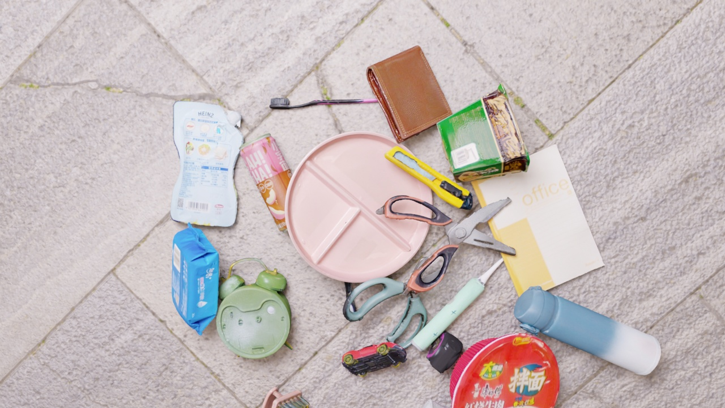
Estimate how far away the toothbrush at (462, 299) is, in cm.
82.2
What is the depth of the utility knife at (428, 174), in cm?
77.2
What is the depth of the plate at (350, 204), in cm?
78.9
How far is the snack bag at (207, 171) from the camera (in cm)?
81.8
